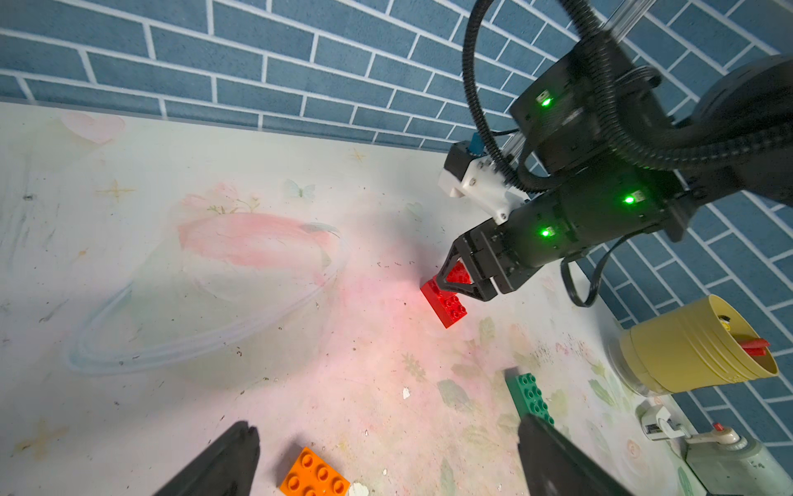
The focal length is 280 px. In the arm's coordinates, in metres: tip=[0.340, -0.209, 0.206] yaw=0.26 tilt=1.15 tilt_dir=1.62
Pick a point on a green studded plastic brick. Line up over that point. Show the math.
Green studded plastic brick: at (527, 395)
Spot straight below the gripper: (295, 458)
Gap right in the image ≈ 0.270 m
Gap up in the image ≈ 0.067 m
Image right, in the arm's axes = (cos(yaw), sin(yaw)) = (cos(0.26), sin(0.26)) = (0.966, 0.257)
Image up, in the arm's axes = (-sin(yaw), cos(yaw)) = (-0.257, 0.966)
Move = gap right × image right + gap up × image up = 0.270 × (0.966, 0.257) + 0.067 × (-0.257, 0.966) = (0.244, 0.134) m
Target = tip + move = (0.340, -0.209) + (0.244, 0.134) = (0.584, -0.075) m
Distance to move = √(0.244² + 0.134²) = 0.278 m
Lined up before the move (within 0.02 m)? 0.278 ≥ 0.02, so no
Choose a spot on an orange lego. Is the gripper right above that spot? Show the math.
Orange lego: at (312, 479)
Spot straight below the gripper: (295, 458)
Gap right in the image ≈ 0.015 m
Gap up in the image ≈ -0.012 m
Image right, in the arm's axes = (cos(yaw), sin(yaw)) = (cos(0.26), sin(0.26)) = (0.966, 0.257)
Image up, in the arm's axes = (-sin(yaw), cos(yaw)) = (-0.257, 0.966)
Move = gap right × image right + gap up × image up = 0.015 × (0.966, 0.257) + (-0.012) × (-0.257, 0.966) = (0.018, -0.008) m
Target = tip + move = (0.340, -0.209) + (0.018, -0.008) = (0.358, -0.217) m
Distance to move = √(0.018² + (-0.008)²) = 0.01970 m
Lined up (within 0.02 m)? 0.01970 < 0.02, so yes
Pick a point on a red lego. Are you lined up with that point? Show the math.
Red lego: at (444, 302)
Spot straight below the gripper: (295, 458)
Gap right in the image ≈ 0.161 m
Gap up in the image ≈ 0.164 m
Image right, in the arm's axes = (cos(yaw), sin(yaw)) = (cos(0.26), sin(0.26)) = (0.966, 0.257)
Image up, in the arm's axes = (-sin(yaw), cos(yaw)) = (-0.257, 0.966)
Move = gap right × image right + gap up × image up = 0.161 × (0.966, 0.257) + 0.164 × (-0.257, 0.966) = (0.113, 0.200) m
Target = tip + move = (0.340, -0.209) + (0.113, 0.200) = (0.453, -0.009) m
Distance to move = √(0.113² + 0.200²) = 0.230 m
Lined up (within 0.02 m)? 0.230 ≥ 0.02, so no
